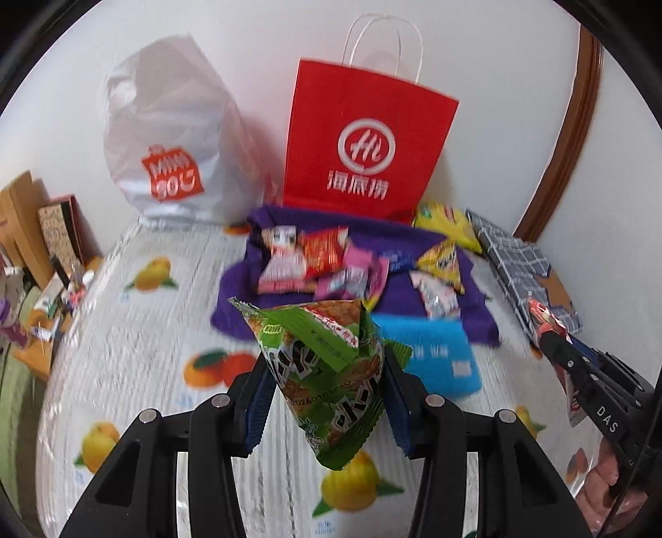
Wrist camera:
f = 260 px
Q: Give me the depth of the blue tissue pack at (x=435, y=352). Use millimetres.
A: 219 millimetres.
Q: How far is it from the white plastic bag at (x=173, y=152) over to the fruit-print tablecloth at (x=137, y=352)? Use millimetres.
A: 253 millimetres.
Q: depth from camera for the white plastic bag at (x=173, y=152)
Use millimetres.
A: 258 millimetres.
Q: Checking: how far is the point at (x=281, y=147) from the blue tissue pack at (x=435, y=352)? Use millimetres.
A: 424 millimetres.
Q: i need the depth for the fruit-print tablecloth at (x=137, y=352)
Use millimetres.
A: 217 millimetres.
